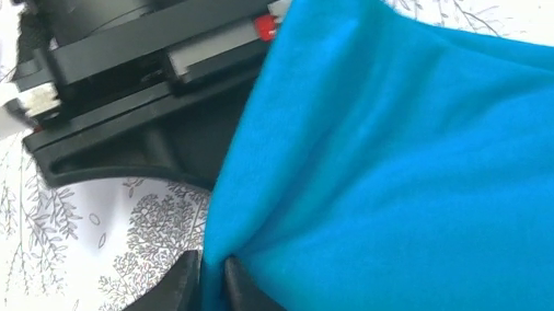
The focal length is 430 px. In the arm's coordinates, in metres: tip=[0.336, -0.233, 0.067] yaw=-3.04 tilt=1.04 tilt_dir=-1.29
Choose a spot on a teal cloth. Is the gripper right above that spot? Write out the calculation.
Teal cloth: pixel (393, 194)
Spot straight below the gripper: (209, 261)
Gap right in the image ≈ 0.064 m
Gap up in the image ≈ 0.026 m
Image right, in the arm's axes = (cos(yaw), sin(yaw)) = (cos(-3.04), sin(-3.04)) = (-0.995, -0.101)
Image up, in the arm's axes = (-sin(yaw), cos(yaw)) = (0.101, -0.995)
Move = gap right × image right + gap up × image up = 0.064 × (-0.995, -0.101) + 0.026 × (0.101, -0.995) = (-0.061, -0.032) m
Target = tip + move = (0.336, -0.233) + (-0.061, -0.032) = (0.275, -0.265) m
Distance to move = √((-0.061)² + (-0.032)²) = 0.069 m
Lined up (within 0.02 m)? 0.069 ≥ 0.02, so no
